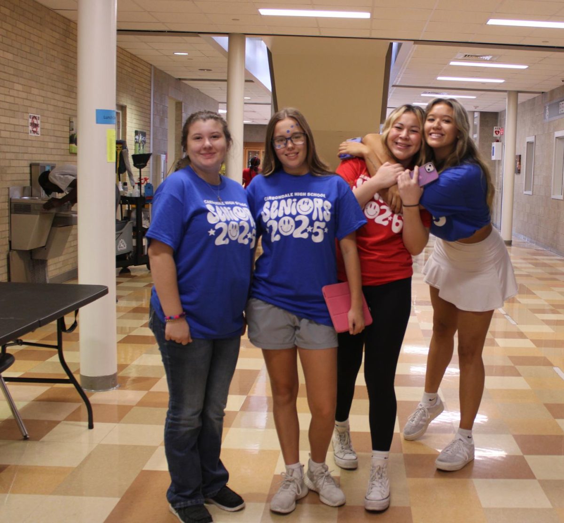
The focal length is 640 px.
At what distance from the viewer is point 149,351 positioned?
4789mm

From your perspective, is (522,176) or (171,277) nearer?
(171,277)

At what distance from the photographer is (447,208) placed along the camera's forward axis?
2.46 meters

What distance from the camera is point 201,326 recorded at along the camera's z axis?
224cm

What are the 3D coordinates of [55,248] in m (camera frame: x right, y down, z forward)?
(-2.26, -0.13, 6.32)

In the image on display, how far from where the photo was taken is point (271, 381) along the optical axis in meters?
2.46

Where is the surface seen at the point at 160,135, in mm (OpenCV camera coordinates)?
(-2405, -2479, 12523)

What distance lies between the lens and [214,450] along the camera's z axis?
8.05 feet

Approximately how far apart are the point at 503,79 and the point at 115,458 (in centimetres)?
1158

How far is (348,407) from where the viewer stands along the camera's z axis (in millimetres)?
2840

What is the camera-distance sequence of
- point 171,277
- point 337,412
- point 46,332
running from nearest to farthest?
point 171,277, point 337,412, point 46,332

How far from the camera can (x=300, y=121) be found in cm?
234

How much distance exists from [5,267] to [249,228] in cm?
494

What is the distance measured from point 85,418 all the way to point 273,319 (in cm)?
163

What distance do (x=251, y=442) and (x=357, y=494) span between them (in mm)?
689

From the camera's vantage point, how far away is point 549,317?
20.6ft

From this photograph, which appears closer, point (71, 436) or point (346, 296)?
point (346, 296)

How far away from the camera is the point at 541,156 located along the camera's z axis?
45.5ft

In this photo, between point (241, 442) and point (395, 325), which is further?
point (241, 442)

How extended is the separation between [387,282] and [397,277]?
47mm

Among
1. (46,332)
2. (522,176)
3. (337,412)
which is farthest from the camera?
(522,176)

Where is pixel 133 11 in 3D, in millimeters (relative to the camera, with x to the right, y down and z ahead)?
(-1858, -3135, 7957)

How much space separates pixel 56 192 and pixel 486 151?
616 inches
